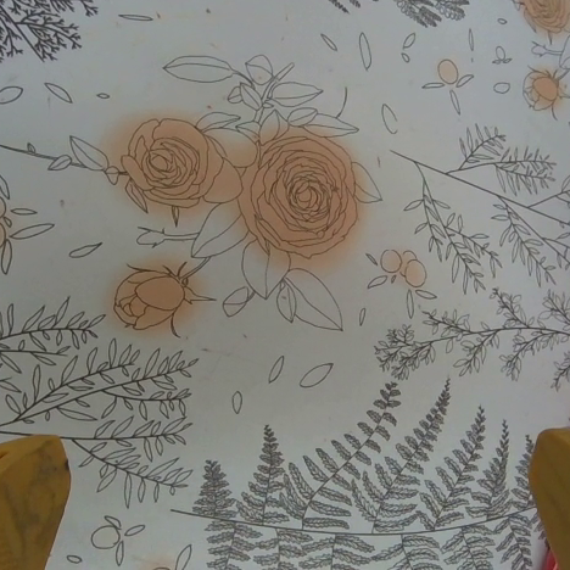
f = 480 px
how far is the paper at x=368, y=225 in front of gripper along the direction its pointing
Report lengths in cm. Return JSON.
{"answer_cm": 8.5}

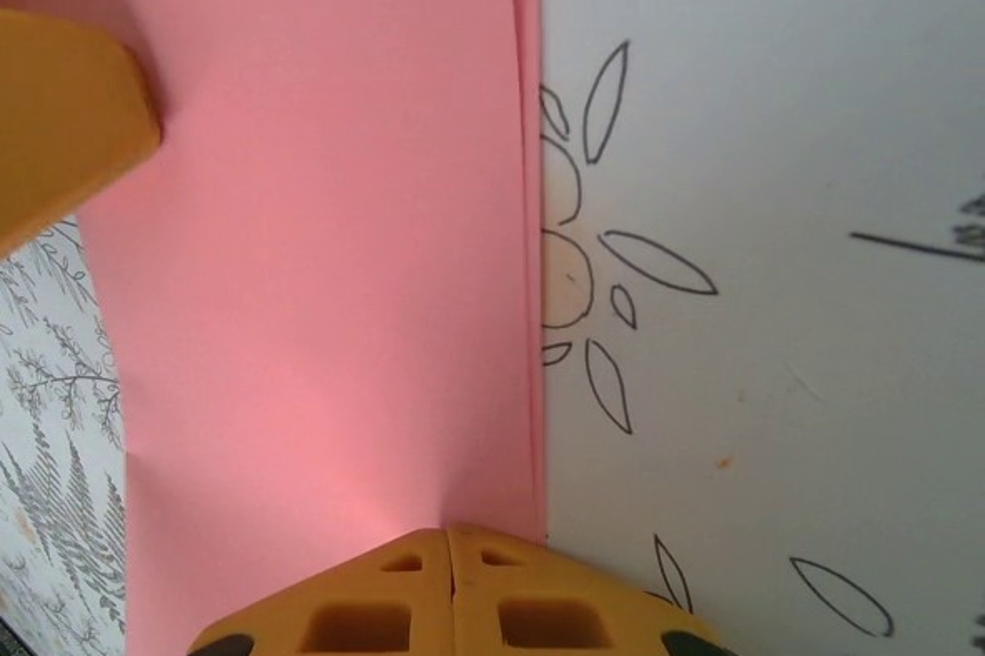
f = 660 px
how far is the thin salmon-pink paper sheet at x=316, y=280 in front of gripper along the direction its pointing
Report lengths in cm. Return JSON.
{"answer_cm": 0.9}

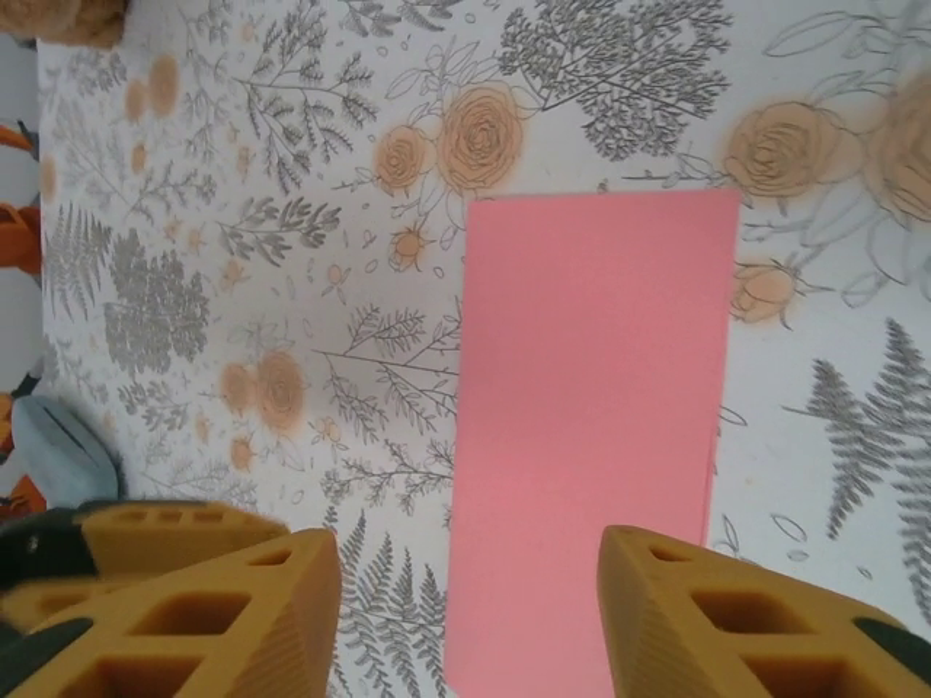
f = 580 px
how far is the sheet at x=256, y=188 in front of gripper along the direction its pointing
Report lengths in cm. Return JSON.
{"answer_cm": 24.9}

